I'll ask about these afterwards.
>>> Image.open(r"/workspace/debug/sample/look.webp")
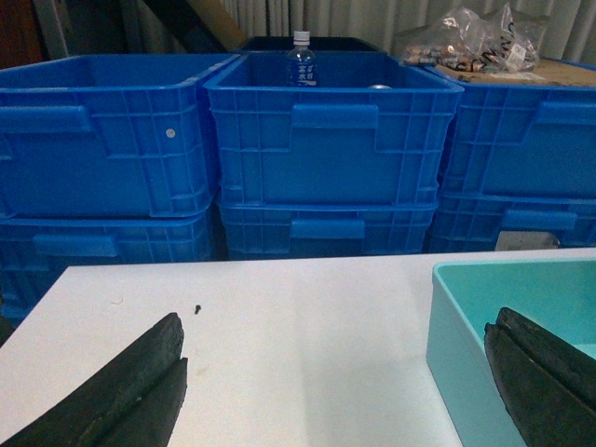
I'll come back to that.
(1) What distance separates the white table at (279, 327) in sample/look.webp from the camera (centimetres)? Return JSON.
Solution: {"result_cm": 41.0}
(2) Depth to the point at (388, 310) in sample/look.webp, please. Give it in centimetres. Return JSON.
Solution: {"result_cm": 43.2}
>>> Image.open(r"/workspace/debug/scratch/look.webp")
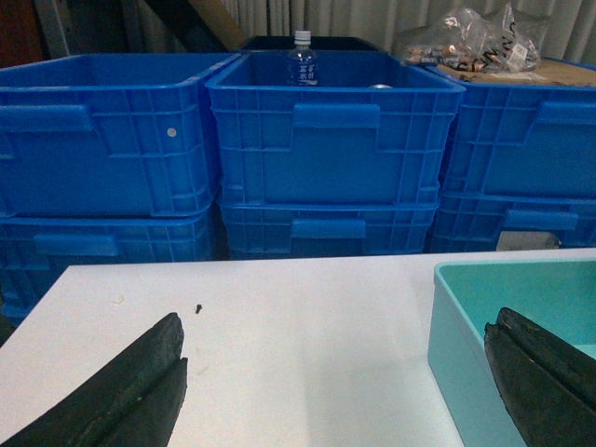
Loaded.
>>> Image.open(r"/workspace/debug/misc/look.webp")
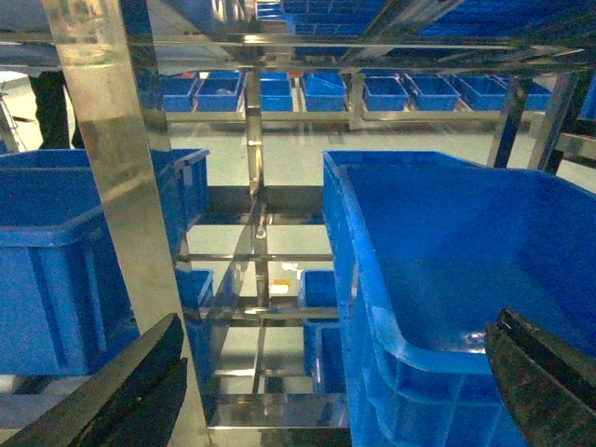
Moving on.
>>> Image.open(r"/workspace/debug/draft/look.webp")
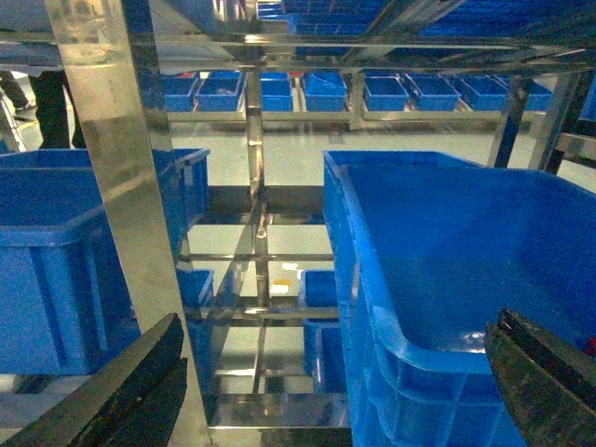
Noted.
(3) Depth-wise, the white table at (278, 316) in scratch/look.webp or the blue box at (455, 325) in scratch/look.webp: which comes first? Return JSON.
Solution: {"result": "blue box"}
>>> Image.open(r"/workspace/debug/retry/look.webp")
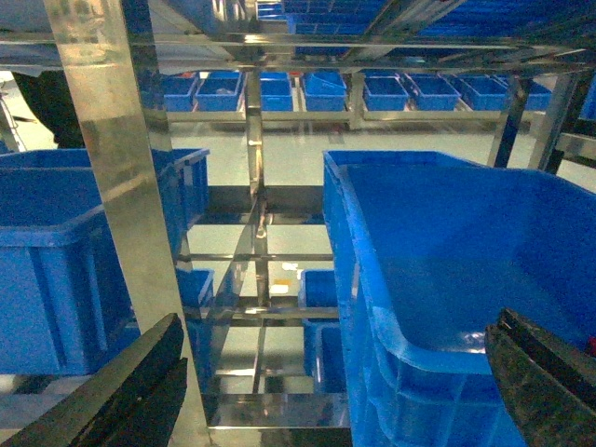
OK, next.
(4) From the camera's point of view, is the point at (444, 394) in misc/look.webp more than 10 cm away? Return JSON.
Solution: {"result": true}
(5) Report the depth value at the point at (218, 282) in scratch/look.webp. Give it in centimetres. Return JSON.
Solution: {"result_cm": 47.0}
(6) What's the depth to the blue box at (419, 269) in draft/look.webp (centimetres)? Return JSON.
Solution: {"result_cm": 62.0}
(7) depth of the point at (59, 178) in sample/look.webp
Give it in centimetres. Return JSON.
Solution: {"result_cm": 46.3}
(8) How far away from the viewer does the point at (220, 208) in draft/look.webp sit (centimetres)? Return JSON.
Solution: {"result_cm": 102.2}
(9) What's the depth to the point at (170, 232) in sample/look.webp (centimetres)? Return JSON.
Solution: {"result_cm": 49.2}
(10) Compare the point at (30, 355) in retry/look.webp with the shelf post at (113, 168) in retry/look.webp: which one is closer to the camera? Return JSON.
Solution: {"result": "shelf post at (113, 168) in retry/look.webp"}
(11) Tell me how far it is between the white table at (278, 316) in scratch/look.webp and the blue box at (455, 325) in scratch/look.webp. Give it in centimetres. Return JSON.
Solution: {"result_cm": 20.2}
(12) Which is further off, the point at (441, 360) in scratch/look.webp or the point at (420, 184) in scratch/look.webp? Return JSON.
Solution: {"result": "point at (420, 184) in scratch/look.webp"}
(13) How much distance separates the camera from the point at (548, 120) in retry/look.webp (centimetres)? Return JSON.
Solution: {"result_cm": 91.8}
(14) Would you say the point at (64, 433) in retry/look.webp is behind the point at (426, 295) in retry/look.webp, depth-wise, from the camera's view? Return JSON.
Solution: {"result": false}
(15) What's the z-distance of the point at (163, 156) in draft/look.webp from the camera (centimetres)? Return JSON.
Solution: {"result_cm": 23.9}
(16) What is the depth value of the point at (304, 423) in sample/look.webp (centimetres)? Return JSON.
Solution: {"result_cm": 31.3}
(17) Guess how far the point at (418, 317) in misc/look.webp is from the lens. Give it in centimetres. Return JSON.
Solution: {"result_cm": 51.5}
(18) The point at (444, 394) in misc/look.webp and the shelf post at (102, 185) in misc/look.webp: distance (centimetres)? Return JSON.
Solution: {"result_cm": 23.0}
